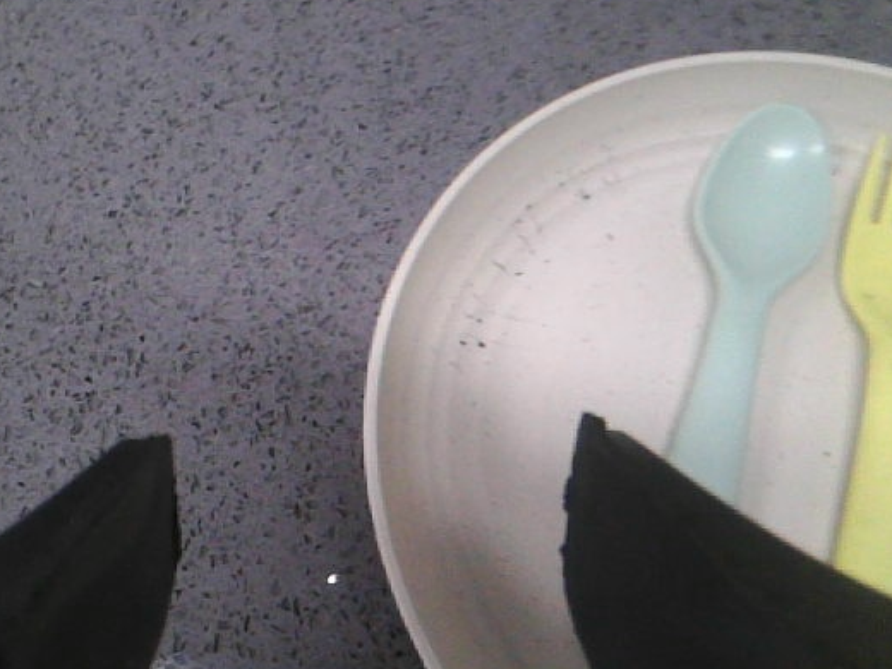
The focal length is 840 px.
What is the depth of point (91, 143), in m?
0.259
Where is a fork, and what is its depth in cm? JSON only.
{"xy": [875, 270], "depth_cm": 21.8}
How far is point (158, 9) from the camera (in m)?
0.278
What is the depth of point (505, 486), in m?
0.209
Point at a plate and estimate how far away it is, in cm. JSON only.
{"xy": [548, 297], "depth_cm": 22.6}
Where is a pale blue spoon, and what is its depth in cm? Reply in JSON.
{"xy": [765, 189], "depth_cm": 22.4}
